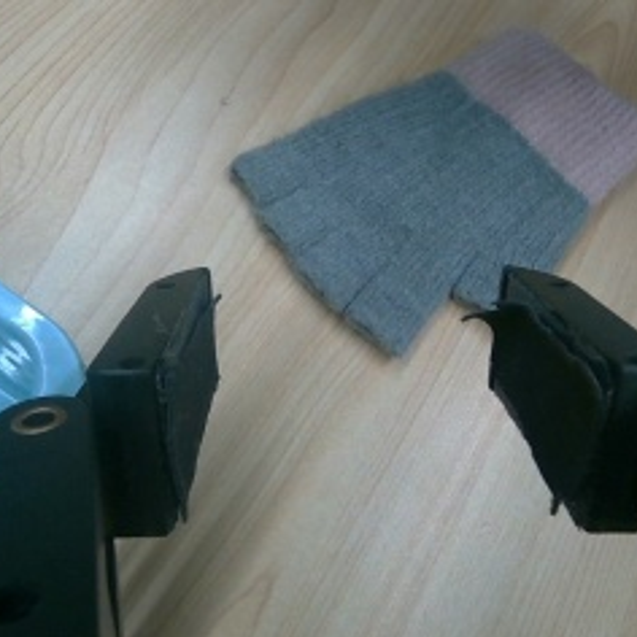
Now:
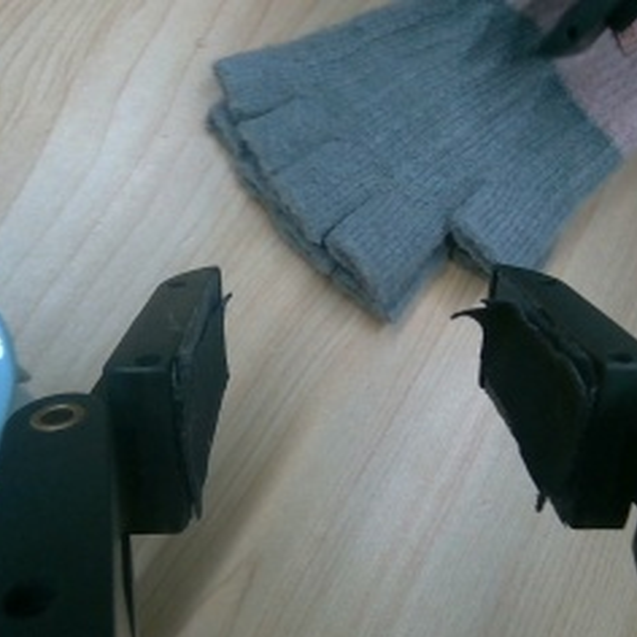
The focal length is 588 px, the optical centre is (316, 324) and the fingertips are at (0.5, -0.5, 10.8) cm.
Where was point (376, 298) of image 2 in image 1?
[384, 334]
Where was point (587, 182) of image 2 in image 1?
[571, 232]
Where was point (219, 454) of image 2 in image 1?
[238, 476]
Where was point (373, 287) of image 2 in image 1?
[381, 324]
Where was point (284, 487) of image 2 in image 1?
[299, 507]
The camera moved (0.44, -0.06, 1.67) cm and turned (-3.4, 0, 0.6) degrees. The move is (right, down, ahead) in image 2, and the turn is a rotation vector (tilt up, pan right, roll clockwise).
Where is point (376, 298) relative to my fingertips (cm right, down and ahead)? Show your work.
Match in image 1: (384, 334)
Lens distortion: small
Corrected for the turn = (384, 334) rotated by (3.4, 0, -0.6) degrees = (384, 298)
Disparity in x = 384 - 376 = 8 px, too small to triangulate
Depth by eye ≈ 18.1 cm
Right of the camera = (x - centre x) · depth / focal length = (376 - 316) · 18.1 / 588 = 1.8 cm
Down from the camera = (y - centre y) · depth / focal length = (298 - 324) · 18.1 / 588 = -0.8 cm
From the fingertips = (right, down, depth) - fingertips = (1.8, -0.8, 18.1) - (0.5, -0.5, 10.8) = (1.3, -0.3, 7.3) cm
Between the fingers? no
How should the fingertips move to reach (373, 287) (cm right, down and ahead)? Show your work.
Match in image 1: (381, 324)
Lens distortion: small
Corrected for the turn = (381, 324) rotated by (3.4, 0, -0.6) degrees = (381, 288)
Disparity in x = 381 - 373 = 8 px, too small to triangulate
Depth by eye ≈ 18.1 cm
Right of the camera = (x - centre x) · depth / focal length = (373 - 316) · 18.1 / 588 = 1.8 cm
Down from the camera = (y - centre y) · depth / focal length = (287 - 324) · 18.1 / 588 = -1.1 cm
From the fingertips = (right, down, depth) - fingertips = (1.8, -1.1, 18.1) - (0.5, -0.5, 10.8) = (1.3, -0.6, 7.3) cm
Between the fingers? no
